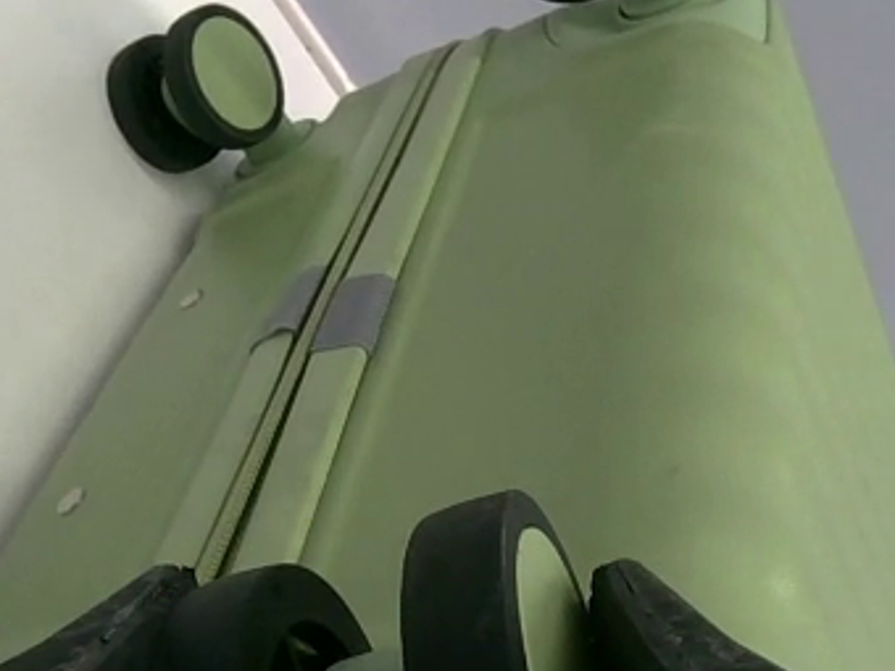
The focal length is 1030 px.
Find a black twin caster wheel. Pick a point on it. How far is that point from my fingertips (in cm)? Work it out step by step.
Where the fingertips would meet: at (398, 582), depth ≈ 14.9 cm
Black twin caster wheel: at (196, 88), depth ≈ 40.8 cm
Forward = object depth - fingertip depth = 40.8 - 14.9 = 25.9 cm
Right of the fingertips ≈ -9.1 cm
Down from the fingertips ≈ -16.8 cm
Distance = √(forward² + right² + down²) = √(25.9² + (-9.1)² + (-16.8)²) = 32.2 cm
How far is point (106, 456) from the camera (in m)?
0.317
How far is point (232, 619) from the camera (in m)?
0.118
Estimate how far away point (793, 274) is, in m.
0.271
